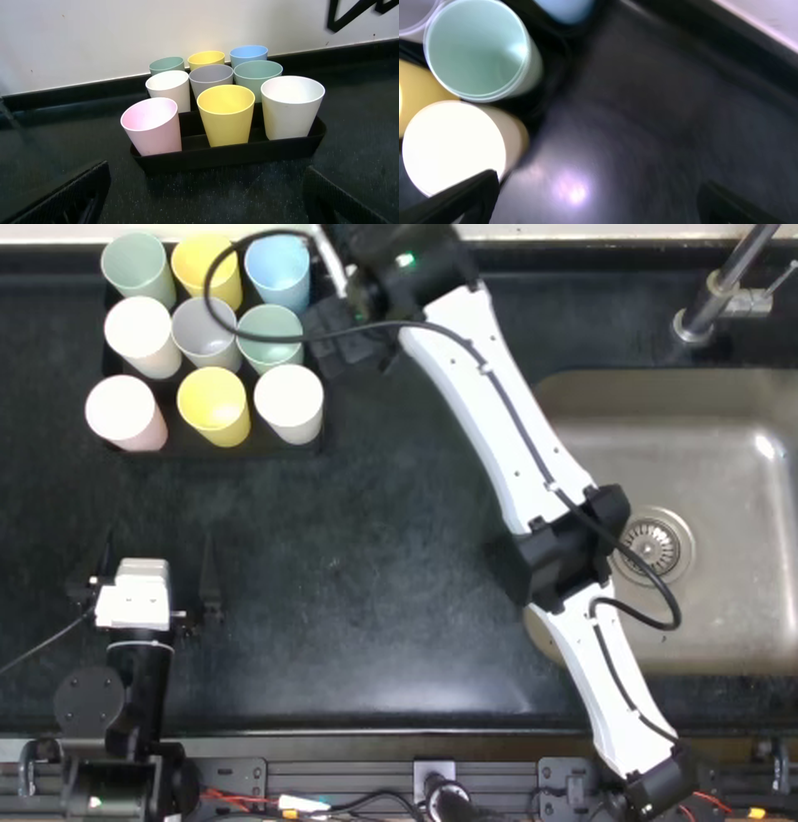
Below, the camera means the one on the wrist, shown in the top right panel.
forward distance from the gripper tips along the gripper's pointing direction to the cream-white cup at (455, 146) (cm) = 3.6
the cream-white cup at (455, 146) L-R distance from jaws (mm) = left: 106
